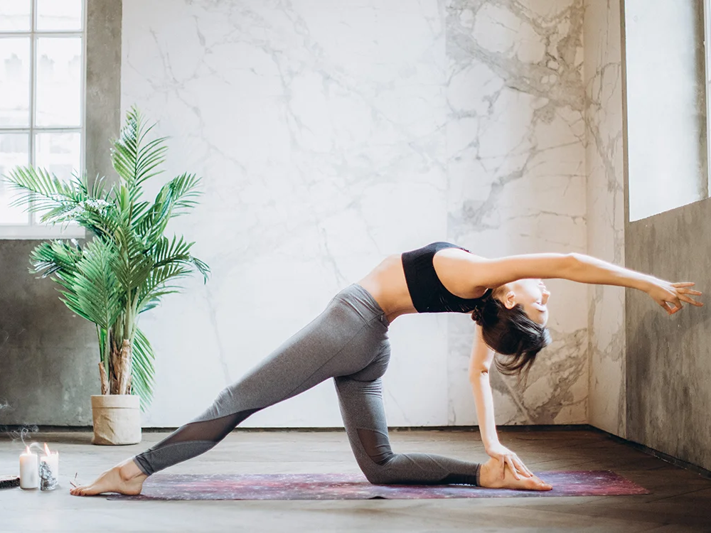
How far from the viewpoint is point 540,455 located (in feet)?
10.7

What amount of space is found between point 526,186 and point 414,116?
2.38ft

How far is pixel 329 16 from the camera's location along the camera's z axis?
439 centimetres

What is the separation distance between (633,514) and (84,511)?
1.49 meters

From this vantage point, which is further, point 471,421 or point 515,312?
point 471,421

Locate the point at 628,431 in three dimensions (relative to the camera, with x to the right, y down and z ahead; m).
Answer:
(1.23, 0.75, 3.53)

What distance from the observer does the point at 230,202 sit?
434cm

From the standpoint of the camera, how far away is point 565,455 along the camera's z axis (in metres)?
3.24

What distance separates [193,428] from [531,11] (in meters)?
3.15

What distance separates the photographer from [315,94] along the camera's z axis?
436 centimetres

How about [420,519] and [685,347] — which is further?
[685,347]

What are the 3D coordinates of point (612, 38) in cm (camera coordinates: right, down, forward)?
(126, -112, 384)

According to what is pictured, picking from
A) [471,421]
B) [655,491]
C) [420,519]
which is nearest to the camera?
[420,519]

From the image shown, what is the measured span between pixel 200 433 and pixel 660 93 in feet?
8.33

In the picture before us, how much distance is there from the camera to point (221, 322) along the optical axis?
4.30 meters

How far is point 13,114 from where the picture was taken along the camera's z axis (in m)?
4.58

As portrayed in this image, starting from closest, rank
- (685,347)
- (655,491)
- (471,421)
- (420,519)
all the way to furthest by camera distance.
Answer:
1. (420,519)
2. (655,491)
3. (685,347)
4. (471,421)

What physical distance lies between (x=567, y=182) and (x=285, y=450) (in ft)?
6.84

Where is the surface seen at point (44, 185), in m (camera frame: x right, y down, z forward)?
(-1.52, -0.40, 3.91)

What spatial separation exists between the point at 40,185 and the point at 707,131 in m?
3.09

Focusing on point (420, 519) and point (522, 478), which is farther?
point (522, 478)

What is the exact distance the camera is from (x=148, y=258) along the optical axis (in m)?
3.85

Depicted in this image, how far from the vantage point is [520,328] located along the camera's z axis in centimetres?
229
